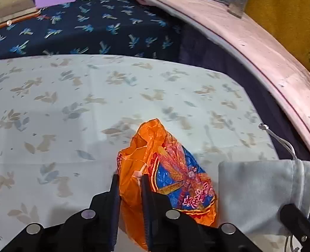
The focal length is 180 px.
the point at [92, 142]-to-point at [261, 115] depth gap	35 cm
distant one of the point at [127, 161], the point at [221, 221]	the point at [221, 221]
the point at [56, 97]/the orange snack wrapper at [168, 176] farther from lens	the point at [56, 97]
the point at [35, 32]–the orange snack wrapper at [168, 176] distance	49 cm
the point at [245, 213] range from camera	12 cm
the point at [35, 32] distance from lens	36 cm
